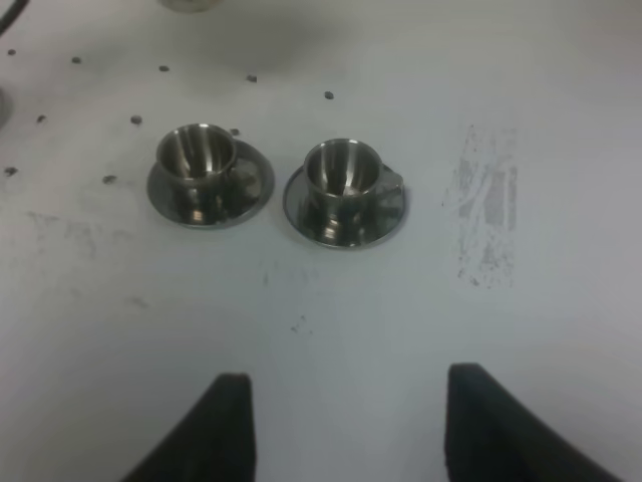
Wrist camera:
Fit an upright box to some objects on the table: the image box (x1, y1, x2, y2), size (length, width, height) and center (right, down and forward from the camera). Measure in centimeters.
metal saucer: [283, 166, 407, 249], [9.1, 6.2, 2.0], [1.7, -2.3, 45.1] cm

